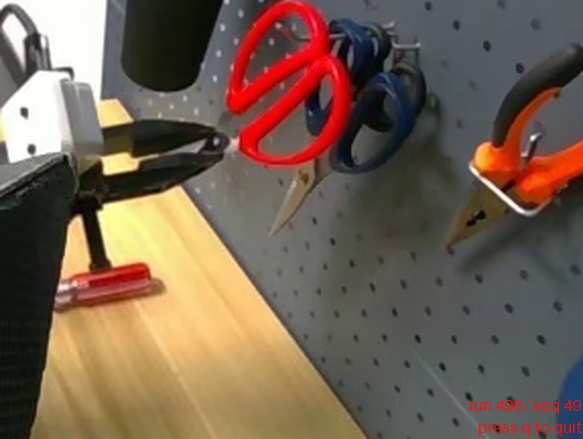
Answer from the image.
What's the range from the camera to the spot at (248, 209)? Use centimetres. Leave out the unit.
71.3
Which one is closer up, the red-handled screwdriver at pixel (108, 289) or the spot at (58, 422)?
spot at (58, 422)
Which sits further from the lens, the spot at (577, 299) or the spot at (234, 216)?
spot at (234, 216)
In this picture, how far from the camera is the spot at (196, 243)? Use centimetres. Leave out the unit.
70.9
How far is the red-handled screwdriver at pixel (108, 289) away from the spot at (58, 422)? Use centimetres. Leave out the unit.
12.1
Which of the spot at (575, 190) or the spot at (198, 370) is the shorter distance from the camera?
spot at (575, 190)
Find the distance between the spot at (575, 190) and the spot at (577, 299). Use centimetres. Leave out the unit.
5.8
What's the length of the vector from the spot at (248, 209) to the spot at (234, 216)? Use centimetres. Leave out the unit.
2.9
